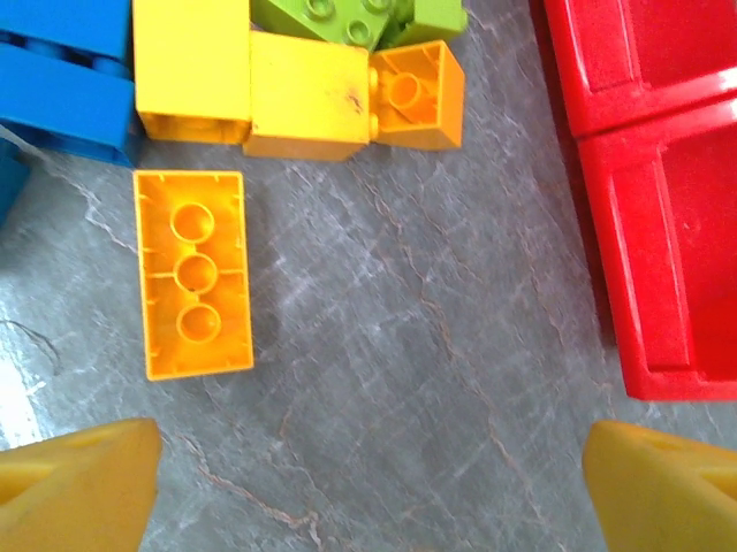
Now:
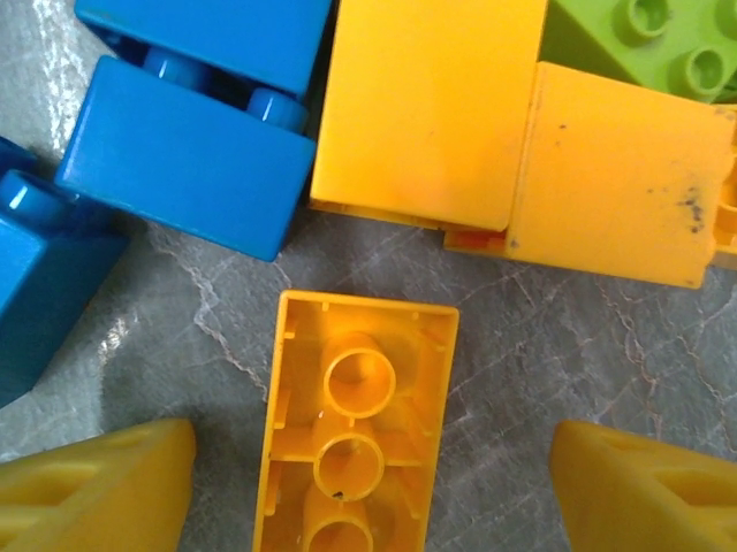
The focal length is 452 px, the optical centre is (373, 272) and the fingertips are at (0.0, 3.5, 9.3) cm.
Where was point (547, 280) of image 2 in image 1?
[316, 169]
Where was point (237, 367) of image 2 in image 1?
[121, 245]
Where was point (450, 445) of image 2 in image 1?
[274, 279]
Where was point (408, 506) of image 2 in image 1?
[236, 293]
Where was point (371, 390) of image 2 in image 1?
[204, 231]
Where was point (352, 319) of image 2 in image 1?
[186, 193]
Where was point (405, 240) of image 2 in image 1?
[219, 153]
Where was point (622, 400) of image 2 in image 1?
[381, 239]
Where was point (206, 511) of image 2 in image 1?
[117, 342]
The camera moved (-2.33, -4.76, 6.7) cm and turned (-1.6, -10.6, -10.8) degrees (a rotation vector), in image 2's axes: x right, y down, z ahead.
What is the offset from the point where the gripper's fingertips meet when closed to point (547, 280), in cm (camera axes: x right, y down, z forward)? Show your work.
Match in image 1: (316, 169)
Lens distortion: small
Without the rotation = (316, 169) rotated by (1.6, 10.6, 10.8) degrees = (421, 155)
Disparity in x = 421 - 547 = -126 px
Pixels from centre = 421 - 373 = 48 px
Depth = (focal length × move right - pixels from centre × move ahead) / disparity = (452 × (-2.33) - 48 × 6.7) / (-126) = (-1053.16 - 321.6) / (-126) = -1374.76 / (-126) = 10.9 cm
Right of the camera = (x - centre x) × depth / focal length = (547 - 373) × 10.9 / 452 = 4.2 cm
Down from the camera = (y - centre y) × depth / focal length = (280 - 272) × 10.9 / 452 = 0.2 cm
From the fingertips = (right, down, depth) - fingertips = (4.2, 0.2, 10.9) - (0.0, 3.5, 9.3) = (4.2, -3.3, 1.6) cm
Would closing now pinch that exact spot? no
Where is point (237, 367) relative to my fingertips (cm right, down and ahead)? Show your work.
Match in image 1: (121, 245)
Lens distortion: small
Without the rotation = (121, 245) rotated by (1.6, 10.6, 10.8) degrees = (230, 199)
Disparity in y = 199 - 367 = -168 px
Pixels from centre = 199 - 272 = -73 px
Depth = (focal length × move down - pixels from centre × move ahead) / disparity = (452 × (-4.76) - (-73) × 6.7) / (-168) = (-2151.52 - (-489.1)) / (-168) = -1662.42 / (-168) = 9.9 cm
Right of the camera = (x - centre x) × depth / focal length = (237 - 373) × 9.9 / 452 = -3.0 cm
Down from the camera = (y - centre y) × depth / focal length = (367 - 272) × 9.9 / 452 = 2.1 cm
From the fingertips = (right, down, depth) - fingertips = (-3.0, 2.1, 9.9) - (0.0, 3.5, 9.3) = (-3.0, -1.4, 0.6) cm
Would closing now pinch that exact spot? maybe
